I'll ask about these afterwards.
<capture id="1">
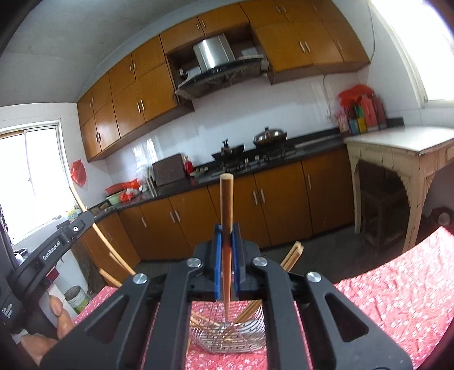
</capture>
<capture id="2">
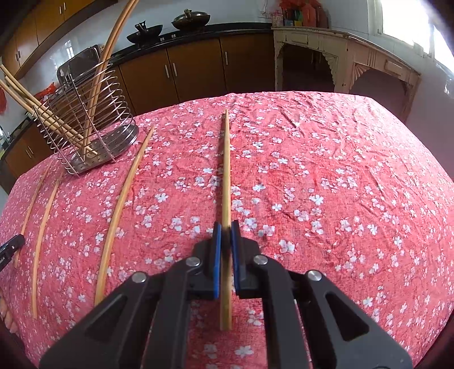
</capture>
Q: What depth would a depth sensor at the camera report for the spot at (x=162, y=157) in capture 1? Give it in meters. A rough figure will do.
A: 2.0
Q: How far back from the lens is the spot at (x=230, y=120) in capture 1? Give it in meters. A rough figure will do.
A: 1.8
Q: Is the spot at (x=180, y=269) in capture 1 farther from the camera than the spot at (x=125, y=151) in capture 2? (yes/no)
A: No.
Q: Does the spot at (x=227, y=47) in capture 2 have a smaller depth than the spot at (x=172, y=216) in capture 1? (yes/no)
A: Yes.
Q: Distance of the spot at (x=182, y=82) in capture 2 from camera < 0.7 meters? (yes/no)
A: No.
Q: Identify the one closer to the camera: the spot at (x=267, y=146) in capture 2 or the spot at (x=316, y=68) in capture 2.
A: spot at (x=267, y=146) in capture 2
